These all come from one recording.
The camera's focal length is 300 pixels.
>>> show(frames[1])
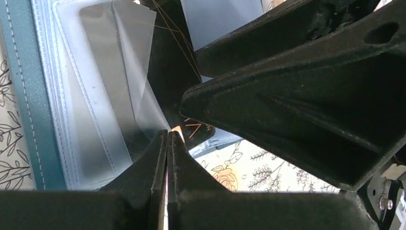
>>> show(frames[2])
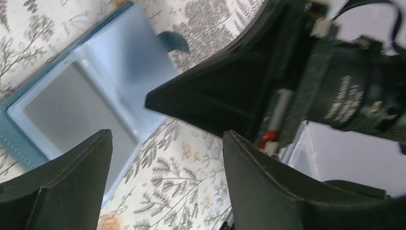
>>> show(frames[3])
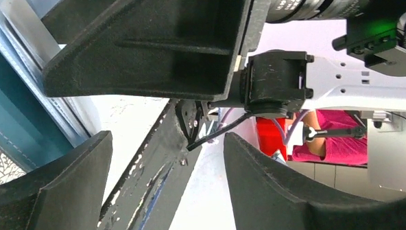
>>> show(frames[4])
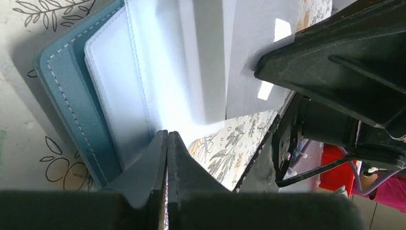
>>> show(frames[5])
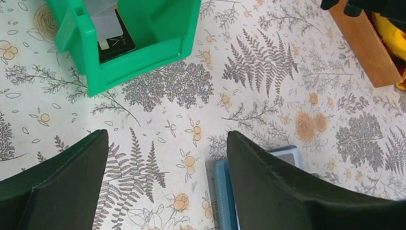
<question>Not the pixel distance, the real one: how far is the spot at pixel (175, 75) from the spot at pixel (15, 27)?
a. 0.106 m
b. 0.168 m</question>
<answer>b</answer>
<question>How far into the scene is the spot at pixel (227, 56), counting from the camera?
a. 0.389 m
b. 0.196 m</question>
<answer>a</answer>
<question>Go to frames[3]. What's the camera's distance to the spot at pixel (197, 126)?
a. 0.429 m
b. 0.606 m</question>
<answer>a</answer>
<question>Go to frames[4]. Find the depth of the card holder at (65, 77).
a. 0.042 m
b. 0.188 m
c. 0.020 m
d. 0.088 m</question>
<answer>d</answer>
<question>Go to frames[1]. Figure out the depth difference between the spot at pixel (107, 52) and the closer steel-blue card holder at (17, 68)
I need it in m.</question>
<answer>0.021 m.</answer>
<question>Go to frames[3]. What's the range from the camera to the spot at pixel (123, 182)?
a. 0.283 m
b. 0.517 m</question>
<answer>a</answer>
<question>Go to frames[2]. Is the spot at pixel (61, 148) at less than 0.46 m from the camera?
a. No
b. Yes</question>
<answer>b</answer>
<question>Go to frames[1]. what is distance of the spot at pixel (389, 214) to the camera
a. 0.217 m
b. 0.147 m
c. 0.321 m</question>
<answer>c</answer>
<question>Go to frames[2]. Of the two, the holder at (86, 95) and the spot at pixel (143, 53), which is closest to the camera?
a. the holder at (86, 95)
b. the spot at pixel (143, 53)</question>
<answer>a</answer>
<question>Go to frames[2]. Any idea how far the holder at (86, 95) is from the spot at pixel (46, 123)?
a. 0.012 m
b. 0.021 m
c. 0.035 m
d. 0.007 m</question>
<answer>c</answer>
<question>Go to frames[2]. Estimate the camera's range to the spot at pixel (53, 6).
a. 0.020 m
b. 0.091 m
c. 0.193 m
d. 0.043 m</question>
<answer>c</answer>
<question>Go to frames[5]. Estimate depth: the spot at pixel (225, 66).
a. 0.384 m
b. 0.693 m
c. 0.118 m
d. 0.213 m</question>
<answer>a</answer>
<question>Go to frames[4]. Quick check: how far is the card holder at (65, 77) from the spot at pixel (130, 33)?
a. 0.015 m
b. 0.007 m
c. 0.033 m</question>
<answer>c</answer>
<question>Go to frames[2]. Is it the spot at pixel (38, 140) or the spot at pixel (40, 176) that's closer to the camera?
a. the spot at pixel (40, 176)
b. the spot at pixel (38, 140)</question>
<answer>a</answer>
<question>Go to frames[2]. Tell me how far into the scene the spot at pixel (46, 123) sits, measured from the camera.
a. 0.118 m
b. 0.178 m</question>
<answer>b</answer>
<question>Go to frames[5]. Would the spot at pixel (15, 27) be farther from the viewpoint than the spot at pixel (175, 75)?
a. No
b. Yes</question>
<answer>a</answer>
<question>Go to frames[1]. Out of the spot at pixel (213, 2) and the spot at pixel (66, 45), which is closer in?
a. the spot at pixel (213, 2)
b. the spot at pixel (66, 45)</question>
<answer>b</answer>
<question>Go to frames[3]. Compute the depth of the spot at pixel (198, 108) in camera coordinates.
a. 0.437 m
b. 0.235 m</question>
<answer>a</answer>
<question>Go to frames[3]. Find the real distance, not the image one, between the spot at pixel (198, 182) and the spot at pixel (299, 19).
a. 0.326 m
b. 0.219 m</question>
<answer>a</answer>
